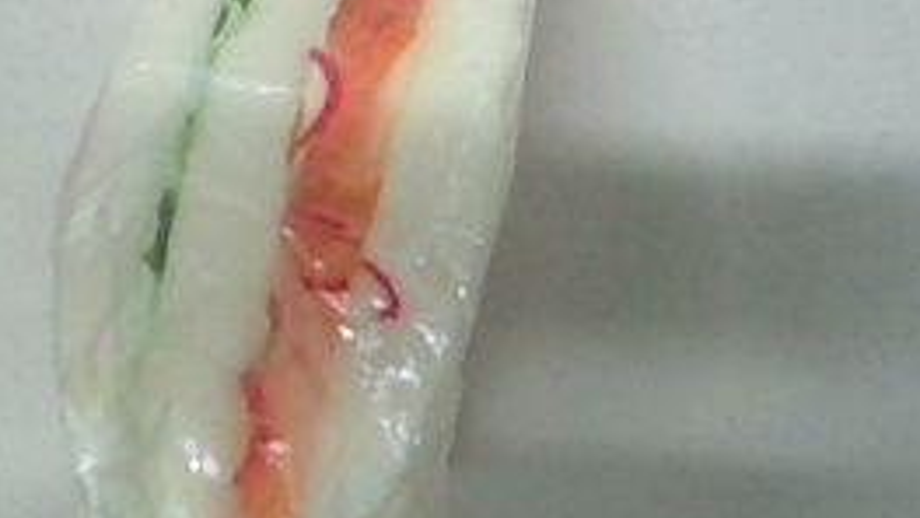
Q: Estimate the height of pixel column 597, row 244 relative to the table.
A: It's 0.0 inches up.
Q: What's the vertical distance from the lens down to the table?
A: The camera is at 9.5 inches.
